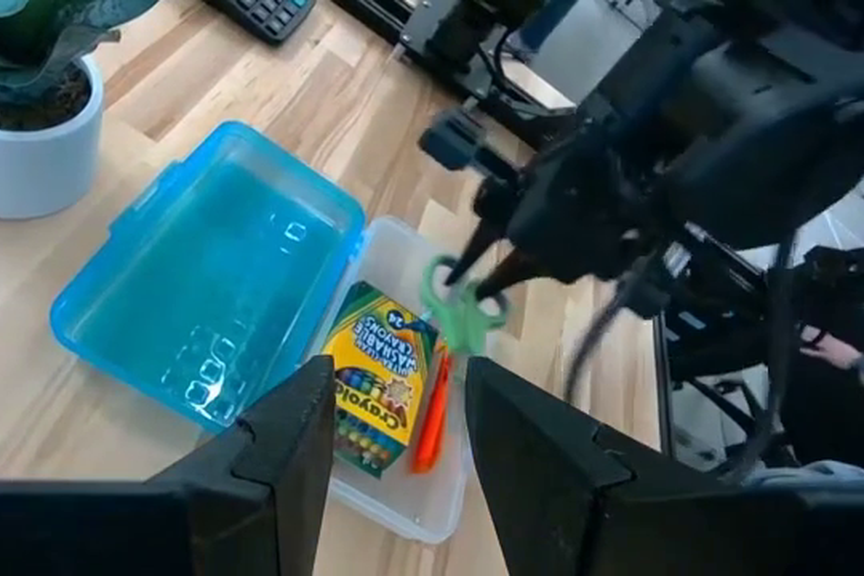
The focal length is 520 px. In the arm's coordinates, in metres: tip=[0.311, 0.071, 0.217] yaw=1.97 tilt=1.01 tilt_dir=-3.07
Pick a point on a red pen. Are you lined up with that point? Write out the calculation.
Red pen: at (432, 412)
Spot straight below the gripper: (191, 533)
Error right in the picture ≈ 0.155 m
Error up in the picture ≈ 0.090 m
Picture right, in the arm's axes = (cos(yaw), sin(yaw)) = (cos(1.97), sin(1.97)) = (-0.389, 0.921)
Picture up, in the arm's axes = (-sin(yaw), cos(yaw)) = (-0.921, -0.389)
Move = error right * picture right + error up * picture up = 0.155 * (-0.389, 0.921) + 0.090 * (-0.921, -0.389) = (-0.143, 0.108) m
New position = tip + move = (0.311, 0.071) + (-0.143, 0.108) = (0.168, 0.179) m
Length of the move = sqrt((-0.143)^2 + 0.108^2) = 0.179 m
Lined up (within 0.02 m)? 0.179 >= 0.02, so no
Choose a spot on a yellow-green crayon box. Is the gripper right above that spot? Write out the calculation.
Yellow-green crayon box: at (376, 376)
Spot straight below the gripper: (191, 533)
Error right in the picture ≈ 0.093 m
Error up in the picture ≈ 0.093 m
Picture right, in the arm's axes = (cos(yaw), sin(yaw)) = (cos(1.97), sin(1.97)) = (-0.389, 0.921)
Picture up, in the arm's axes = (-sin(yaw), cos(yaw)) = (-0.921, -0.389)
Move = error right * picture right + error up * picture up = 0.093 * (-0.389, 0.921) + 0.093 * (-0.921, -0.389) = (-0.122, 0.049) m
New position = tip + move = (0.311, 0.071) + (-0.122, 0.049) = (0.189, 0.120) m
Length of the move = sqrt((-0.122)^2 + 0.049^2) = 0.131 m
Lined up (within 0.02 m)? 0.131 >= 0.02, so no
